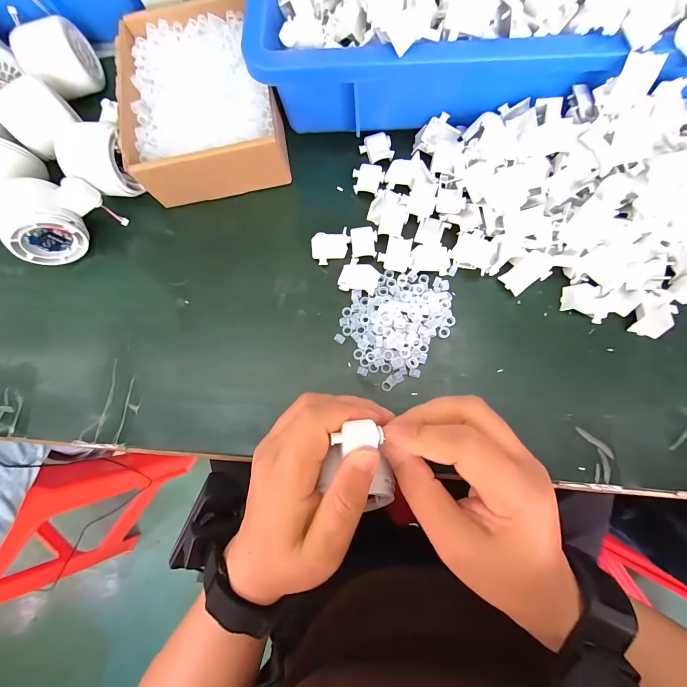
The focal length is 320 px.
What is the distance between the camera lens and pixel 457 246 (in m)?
0.27

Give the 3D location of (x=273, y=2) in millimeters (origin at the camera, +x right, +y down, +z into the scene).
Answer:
(-54, -263, 246)

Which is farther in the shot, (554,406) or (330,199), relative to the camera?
(330,199)

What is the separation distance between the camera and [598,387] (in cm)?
24.8

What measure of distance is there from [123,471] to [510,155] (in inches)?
36.51

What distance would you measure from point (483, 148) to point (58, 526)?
1231 millimetres

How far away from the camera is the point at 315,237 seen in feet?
0.95

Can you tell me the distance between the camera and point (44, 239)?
281mm

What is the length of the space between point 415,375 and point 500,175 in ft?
0.58

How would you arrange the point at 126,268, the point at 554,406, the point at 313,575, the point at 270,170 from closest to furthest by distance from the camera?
the point at 313,575, the point at 554,406, the point at 270,170, the point at 126,268

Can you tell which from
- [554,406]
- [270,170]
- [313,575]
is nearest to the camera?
[313,575]

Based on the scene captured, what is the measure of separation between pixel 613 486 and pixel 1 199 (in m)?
0.55

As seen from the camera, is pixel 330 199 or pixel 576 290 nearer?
pixel 576 290

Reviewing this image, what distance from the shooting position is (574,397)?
0.812 ft

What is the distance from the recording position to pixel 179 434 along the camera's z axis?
265 mm

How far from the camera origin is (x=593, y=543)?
0.38m

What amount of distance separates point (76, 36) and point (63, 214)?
202 mm

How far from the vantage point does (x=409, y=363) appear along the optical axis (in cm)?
25.9

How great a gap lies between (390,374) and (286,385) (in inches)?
3.50

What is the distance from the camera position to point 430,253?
27.7cm

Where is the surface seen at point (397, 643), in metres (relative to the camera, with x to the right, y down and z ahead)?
(0.048, 0.268, 0.286)

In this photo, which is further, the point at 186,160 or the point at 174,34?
the point at 174,34

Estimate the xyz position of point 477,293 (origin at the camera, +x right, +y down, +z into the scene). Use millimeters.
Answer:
(115, -43, 274)
